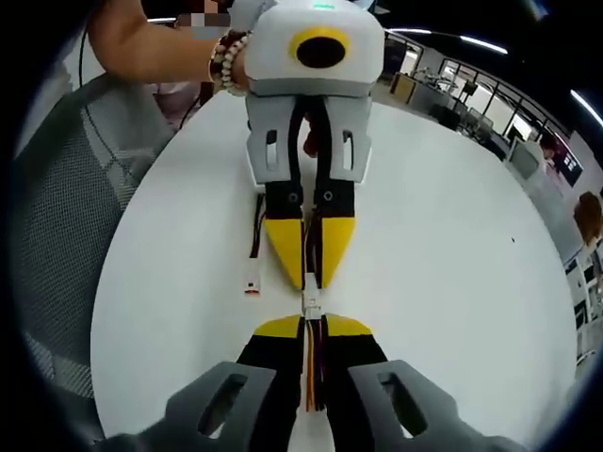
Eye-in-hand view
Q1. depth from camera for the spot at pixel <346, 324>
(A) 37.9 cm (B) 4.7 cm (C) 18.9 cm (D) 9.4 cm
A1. D

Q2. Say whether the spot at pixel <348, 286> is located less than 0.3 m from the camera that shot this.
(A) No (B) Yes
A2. B

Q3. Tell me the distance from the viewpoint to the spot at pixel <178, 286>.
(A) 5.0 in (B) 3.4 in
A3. A

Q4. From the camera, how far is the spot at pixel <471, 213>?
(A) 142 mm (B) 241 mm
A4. B

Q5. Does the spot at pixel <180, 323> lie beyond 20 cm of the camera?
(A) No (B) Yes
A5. A

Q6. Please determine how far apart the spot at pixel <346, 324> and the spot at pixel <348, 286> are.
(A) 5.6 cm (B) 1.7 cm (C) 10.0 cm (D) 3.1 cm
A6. A

